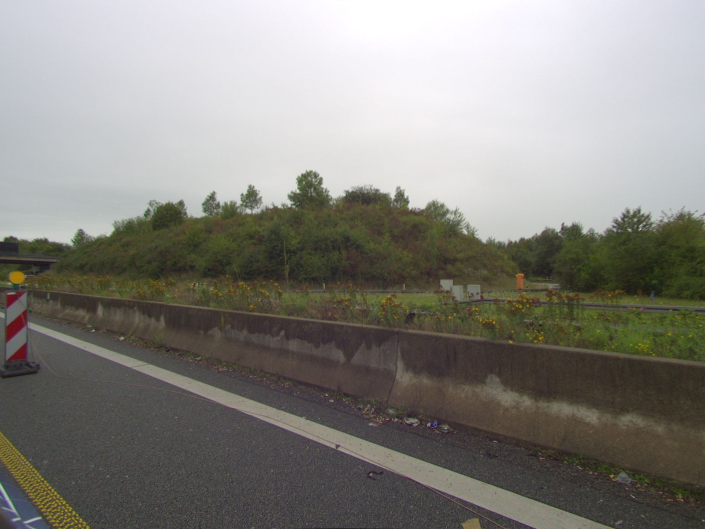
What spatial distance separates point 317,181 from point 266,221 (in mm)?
12409

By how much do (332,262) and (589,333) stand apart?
5279 centimetres

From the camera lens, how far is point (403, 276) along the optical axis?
58614 millimetres

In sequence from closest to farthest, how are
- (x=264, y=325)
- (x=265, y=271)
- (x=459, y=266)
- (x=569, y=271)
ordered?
1. (x=264, y=325)
2. (x=569, y=271)
3. (x=265, y=271)
4. (x=459, y=266)

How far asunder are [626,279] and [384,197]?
154ft

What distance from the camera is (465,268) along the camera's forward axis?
6573cm

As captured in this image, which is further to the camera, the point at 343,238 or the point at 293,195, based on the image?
the point at 293,195

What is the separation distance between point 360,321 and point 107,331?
729 centimetres

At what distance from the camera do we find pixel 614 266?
3740cm

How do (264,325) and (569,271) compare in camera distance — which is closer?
(264,325)

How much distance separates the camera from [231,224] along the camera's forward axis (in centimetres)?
7278

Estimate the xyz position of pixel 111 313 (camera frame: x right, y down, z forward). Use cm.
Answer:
(-602, 119, 1086)

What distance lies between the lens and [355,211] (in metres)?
71.7

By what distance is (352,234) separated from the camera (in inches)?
2412

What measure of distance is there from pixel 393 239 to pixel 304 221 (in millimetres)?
14157

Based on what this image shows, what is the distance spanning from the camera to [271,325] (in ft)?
20.5

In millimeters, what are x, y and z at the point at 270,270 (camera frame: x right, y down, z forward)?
(-10751, 714, 57487)

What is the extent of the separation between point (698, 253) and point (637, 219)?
611 centimetres

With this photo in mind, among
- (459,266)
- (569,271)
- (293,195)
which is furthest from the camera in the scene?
(293,195)

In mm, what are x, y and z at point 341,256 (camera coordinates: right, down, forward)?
(-1505, -1080, 58037)

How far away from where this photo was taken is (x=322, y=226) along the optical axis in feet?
222

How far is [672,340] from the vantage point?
3.50 m
